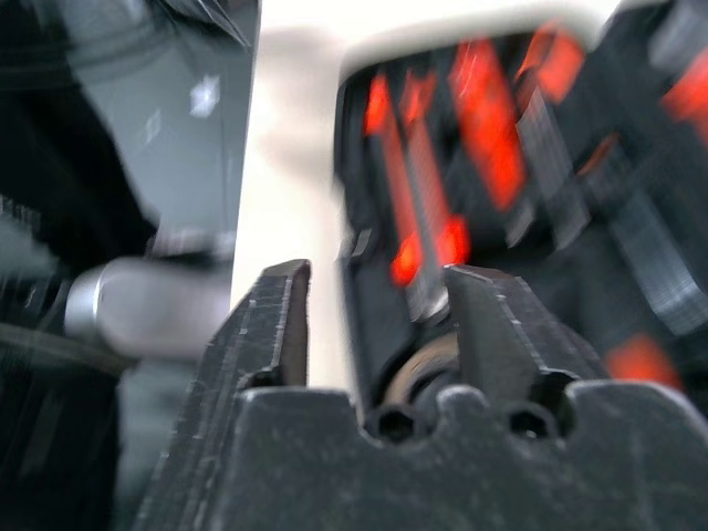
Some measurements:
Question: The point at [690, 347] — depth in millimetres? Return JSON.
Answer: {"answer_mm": 158}

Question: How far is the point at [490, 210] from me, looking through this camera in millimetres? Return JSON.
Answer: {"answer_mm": 199}

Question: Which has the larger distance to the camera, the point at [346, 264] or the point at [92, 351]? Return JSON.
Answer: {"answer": "point at [92, 351]"}

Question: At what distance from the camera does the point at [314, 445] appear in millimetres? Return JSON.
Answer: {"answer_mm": 54}

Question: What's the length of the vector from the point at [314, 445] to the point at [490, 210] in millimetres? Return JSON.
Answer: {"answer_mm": 166}

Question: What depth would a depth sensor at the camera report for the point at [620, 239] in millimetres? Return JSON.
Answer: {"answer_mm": 182}

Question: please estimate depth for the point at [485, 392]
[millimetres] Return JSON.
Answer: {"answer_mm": 81}

